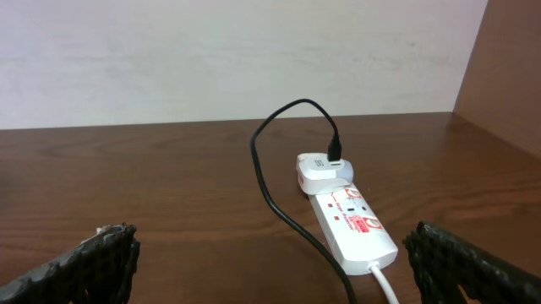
Q: Align with the socket at (x=351, y=221): left or right?
A: Right
Q: Looking down from my wrist, is the white adapter at (x=319, y=172) off to my left? (Y/N)
A: N
Q: What forward advance puts the fingertips level with the socket at (x=351, y=221)? (in centimetres) Round it.
A: 17 centimeters
Q: Estimate how much forward motion is left before the fingertips draw level with the white adapter at (x=319, y=172). (in centimetres) Round it.
A: 23 centimeters
